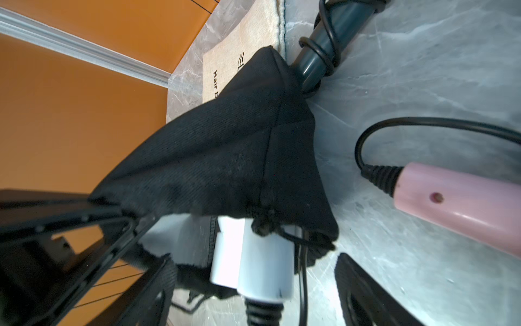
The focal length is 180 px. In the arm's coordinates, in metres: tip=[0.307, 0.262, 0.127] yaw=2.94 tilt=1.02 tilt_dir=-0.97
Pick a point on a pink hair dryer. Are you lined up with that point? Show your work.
Pink hair dryer: pixel (471, 204)
Spot straight below the gripper: (265, 260)
Gap right in the picture ≈ 0.077 m
Gap up in the picture ≈ 0.029 m
Picture right, in the arm's axes = (cos(yaw), sin(yaw)) = (cos(2.94), sin(2.94)) = (-0.980, 0.200)
Picture up, in the arm's axes = (-sin(yaw), cos(yaw)) = (-0.200, -0.980)
Move = gap right * picture right + gap up * picture up = 0.077 * (-0.980, 0.200) + 0.029 * (-0.200, -0.980) = (-0.081, -0.013) m
Target = tip + move = (0.307, 0.262) + (-0.081, -0.013) = (0.226, 0.249) m
Length of the move = sqrt((-0.081)^2 + (-0.013)^2) = 0.082 m
Lined up (within 0.02 m)? 0.082 >= 0.02, so no
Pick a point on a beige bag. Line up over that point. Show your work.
Beige bag: pixel (259, 31)
Spot straight below the gripper: (265, 260)
Gap right in the picture ≈ -0.105 m
Gap up in the picture ≈ 0.261 m
Picture right, in the arm's axes = (cos(yaw), sin(yaw)) = (cos(2.94), sin(2.94)) = (-0.980, 0.200)
Picture up, in the arm's axes = (-sin(yaw), cos(yaw)) = (-0.200, -0.980)
Move = gap right * picture right + gap up * picture up = -0.105 * (-0.980, 0.200) + 0.261 * (-0.200, -0.980) = (0.051, -0.277) m
Target = tip + move = (0.307, 0.262) + (0.051, -0.277) = (0.358, -0.015) m
Length of the move = sqrt(0.051^2 + (-0.277)^2) = 0.282 m
Lined up already (within 0.02 m)? 0.282 >= 0.02, so no
